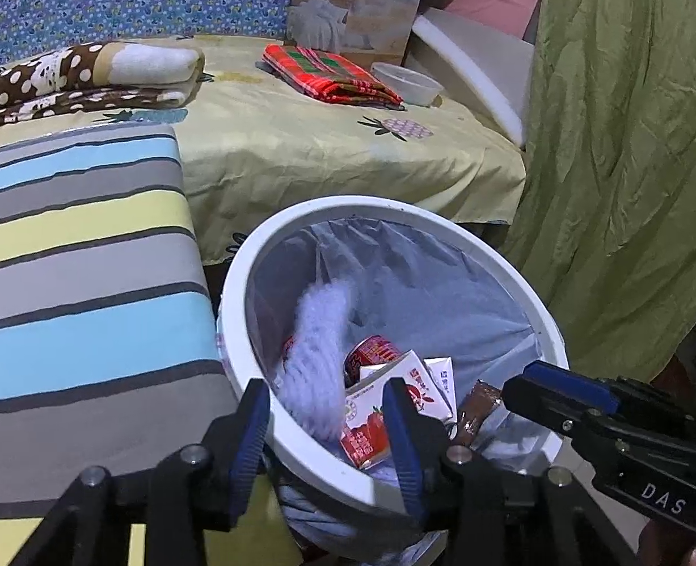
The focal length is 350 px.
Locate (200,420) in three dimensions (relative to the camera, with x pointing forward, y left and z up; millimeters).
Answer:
(133, 63, -59)

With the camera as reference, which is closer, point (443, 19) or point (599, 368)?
point (599, 368)

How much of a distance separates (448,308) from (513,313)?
0.201 feet

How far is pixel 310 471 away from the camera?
126mm

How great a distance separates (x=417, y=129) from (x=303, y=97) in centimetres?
26.2

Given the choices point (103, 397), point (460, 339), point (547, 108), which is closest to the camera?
point (103, 397)

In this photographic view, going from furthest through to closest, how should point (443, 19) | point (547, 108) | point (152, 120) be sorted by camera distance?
point (443, 19) → point (547, 108) → point (152, 120)

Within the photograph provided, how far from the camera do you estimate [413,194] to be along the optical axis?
66.8cm

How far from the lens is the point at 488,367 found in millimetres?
275

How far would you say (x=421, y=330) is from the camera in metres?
0.322

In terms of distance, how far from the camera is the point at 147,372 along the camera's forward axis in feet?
0.457

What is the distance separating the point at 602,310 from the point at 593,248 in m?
0.192

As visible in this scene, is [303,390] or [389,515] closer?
[389,515]

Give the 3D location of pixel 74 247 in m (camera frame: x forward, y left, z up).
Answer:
(0.170, 0.171, 0.024)

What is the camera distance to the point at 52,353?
12.4 centimetres

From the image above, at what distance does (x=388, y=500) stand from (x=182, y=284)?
0.153 metres

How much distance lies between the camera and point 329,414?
0.201 metres

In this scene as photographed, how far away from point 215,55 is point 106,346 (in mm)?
1043

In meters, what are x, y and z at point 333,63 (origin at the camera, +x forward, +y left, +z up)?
(0.853, 0.032, 0.622)

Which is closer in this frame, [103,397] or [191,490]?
[191,490]

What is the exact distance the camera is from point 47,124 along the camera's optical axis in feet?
1.289

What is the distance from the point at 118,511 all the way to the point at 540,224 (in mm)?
987

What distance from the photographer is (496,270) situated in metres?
0.284
